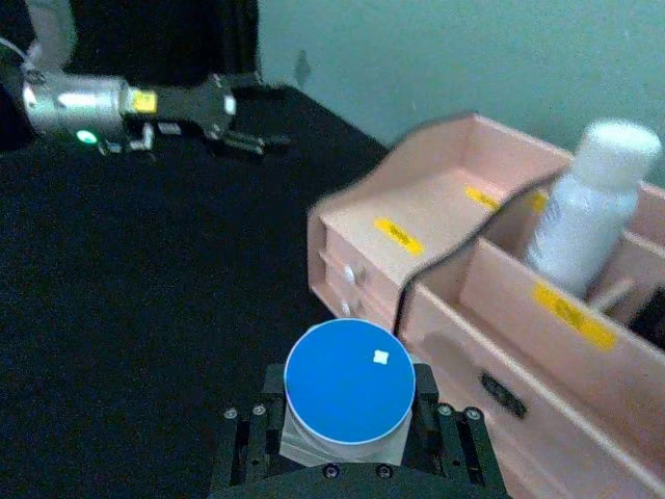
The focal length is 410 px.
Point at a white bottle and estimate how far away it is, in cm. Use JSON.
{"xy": [592, 205], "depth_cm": 22.4}
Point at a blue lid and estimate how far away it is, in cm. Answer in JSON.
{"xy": [349, 374], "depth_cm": 15.0}
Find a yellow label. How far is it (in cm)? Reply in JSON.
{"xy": [604, 338], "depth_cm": 22.6}
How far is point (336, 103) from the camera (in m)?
0.746
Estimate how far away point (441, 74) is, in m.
0.511
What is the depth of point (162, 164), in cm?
57.3
